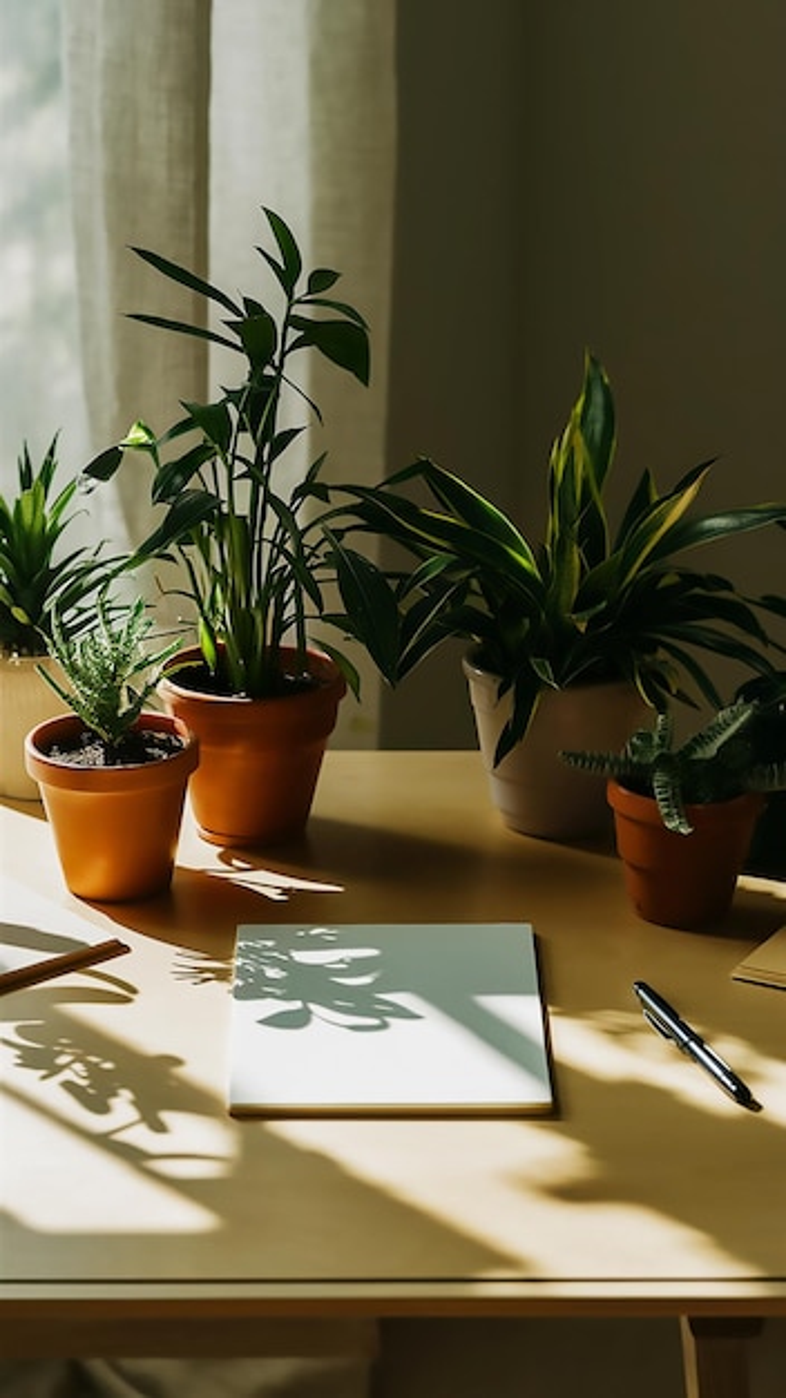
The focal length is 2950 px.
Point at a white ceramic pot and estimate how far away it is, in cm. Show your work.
Location: (539, 760)
Edges: (545, 838), (561, 691)
Size in pixels = √((561 − 545)² + (838 − 691)²) = 148 px
True size ≈ 8.8 cm
Distance from the camera = focal length × true size ÷ size in pixels = 2950 × 8.8 ÷ 148 = 175.4 cm
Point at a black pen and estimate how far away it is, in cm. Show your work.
Location: (693, 1046)
Edges: (635, 981), (758, 1111)
Size in pixels = √((758 − 635)² + (1111 − 981)²) = 179 px
True size ≈ 9.2 cm
Distance from the camera = focal length × true size ÷ size in pixels = 2950 × 9.2 ÷ 179 = 151.6 cm
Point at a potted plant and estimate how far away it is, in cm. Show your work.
Location: (253, 550)
Edges: (248, 840), (266, 211)
Size in pixels = √((266 − 248)² + (840 − 211)²) = 629 px
True size ≈ 37.2 cm
Distance from the camera = focal length × true size ÷ size in pixels = 2950 × 37.2 ÷ 629 = 174.5 cm
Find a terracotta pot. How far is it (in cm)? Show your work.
Location: (257, 755)
Edges: (222, 843), (293, 653)
Size in pixels = √((293 − 222)² + (843 − 653)²) = 203 px
True size ≈ 12.0 cm
Distance from the camera = focal length × true size ÷ size in pixels = 2950 × 12.0 ÷ 203 = 174.4 cm
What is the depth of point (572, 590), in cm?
173.1
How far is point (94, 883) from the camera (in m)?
1.668
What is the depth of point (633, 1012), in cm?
155.0
